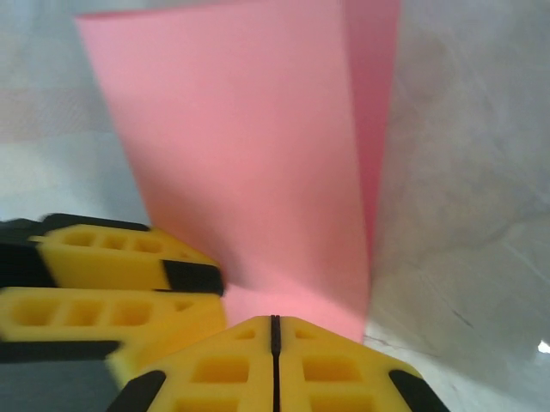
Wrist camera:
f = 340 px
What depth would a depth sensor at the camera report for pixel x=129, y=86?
0.131 meters

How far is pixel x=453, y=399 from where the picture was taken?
0.086 meters

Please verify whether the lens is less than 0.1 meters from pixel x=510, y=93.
Yes

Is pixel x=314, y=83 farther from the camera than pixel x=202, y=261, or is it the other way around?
Pixel x=202, y=261

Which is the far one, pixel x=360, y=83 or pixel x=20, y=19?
Pixel x=20, y=19

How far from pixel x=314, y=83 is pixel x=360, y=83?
0.012 meters

